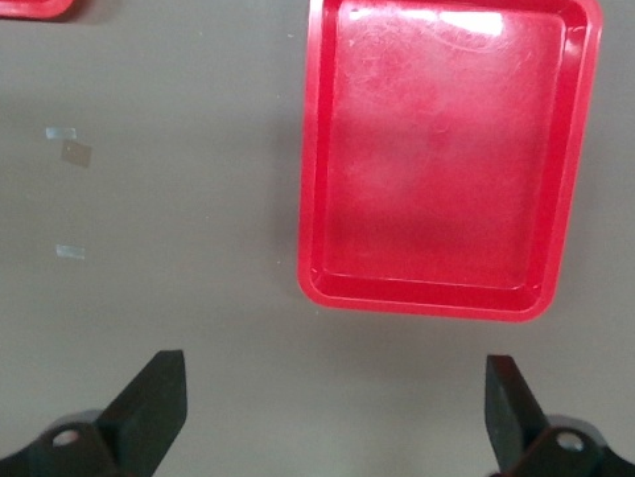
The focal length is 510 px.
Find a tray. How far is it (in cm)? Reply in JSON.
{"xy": [448, 81], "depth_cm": 49.6}
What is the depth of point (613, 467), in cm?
10.3
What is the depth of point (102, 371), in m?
0.589
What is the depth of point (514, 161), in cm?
51.4
